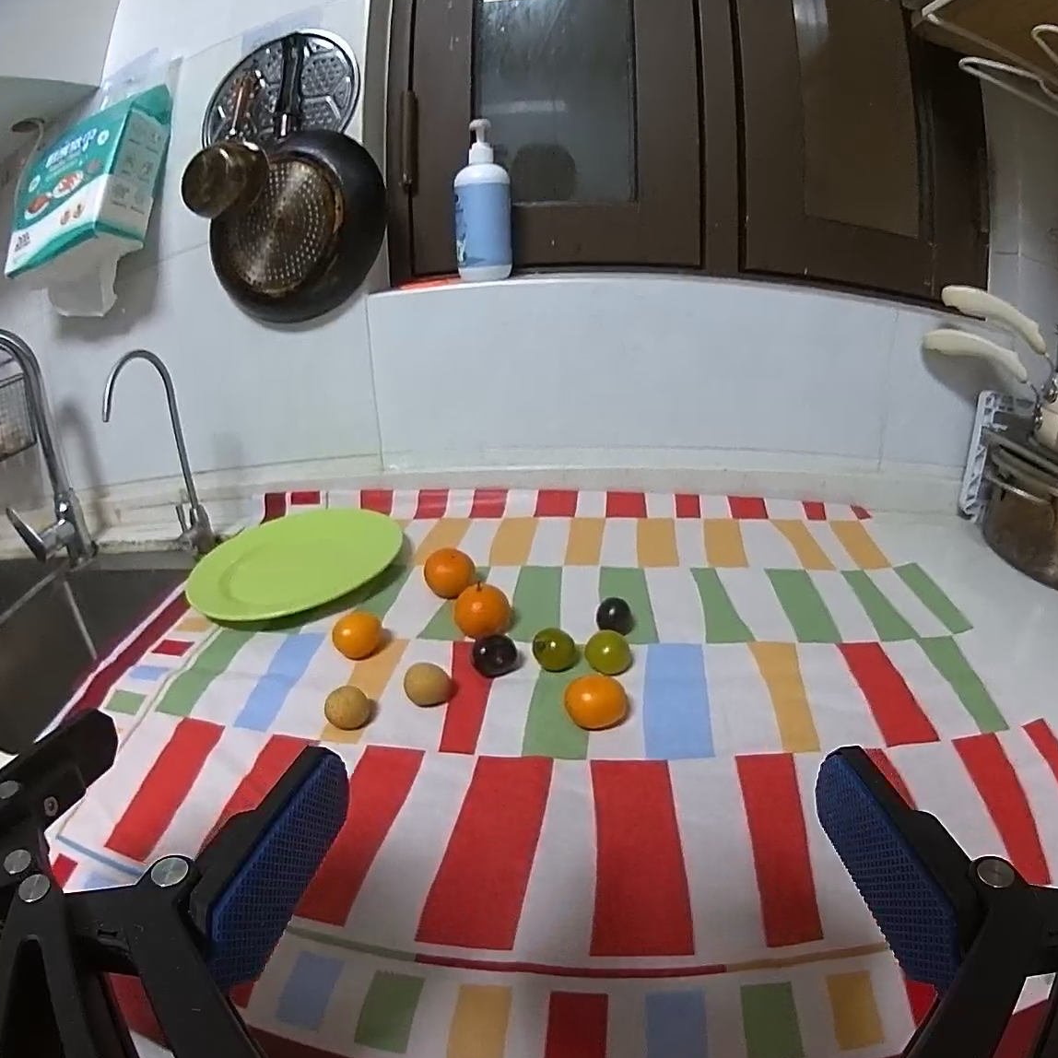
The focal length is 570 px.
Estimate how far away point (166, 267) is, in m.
0.48
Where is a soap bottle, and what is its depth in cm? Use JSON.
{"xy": [480, 191], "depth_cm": 47.3}
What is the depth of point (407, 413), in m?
0.59
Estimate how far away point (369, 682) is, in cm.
35.5
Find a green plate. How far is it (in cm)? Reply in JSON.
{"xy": [290, 565], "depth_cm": 49.7}
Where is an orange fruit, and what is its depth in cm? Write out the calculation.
Position in the image: (593, 698)
Edges: (564, 702), (627, 702)
Size in the image = 627 - 564 = 63 px
True size ≈ 3.5 cm
Distance = focal length · true size / size in the image = 570 · 3.5 / 63 = 31.7 cm
